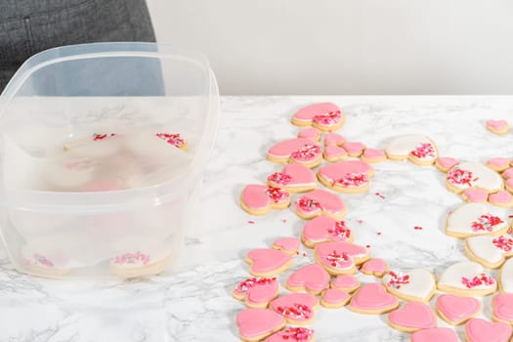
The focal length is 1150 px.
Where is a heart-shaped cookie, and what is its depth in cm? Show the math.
Position in the image: (476, 221)
Opposite edges: (446, 222), (507, 220)
Apparent span = sqrt((507 - 446)**2 + (222 - 220)**2) = 61 px
Actual span ~ 7.6 cm
Depth = focal length * actual span / apparent span = 1150 * 7.6 / 61 = 143.3 cm
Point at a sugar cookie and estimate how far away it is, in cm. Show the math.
Position in the image: (466, 280)
Opposite edges: (440, 277), (495, 282)
Apparent span = sqrt((495 - 440)**2 + (282 - 277)**2) = 55 px
Actual span ~ 6.5 cm
Depth = focal length * actual span / apparent span = 1150 * 6.5 / 55 = 135.9 cm
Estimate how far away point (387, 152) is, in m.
1.563
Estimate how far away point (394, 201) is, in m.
1.479
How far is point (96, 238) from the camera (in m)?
1.322
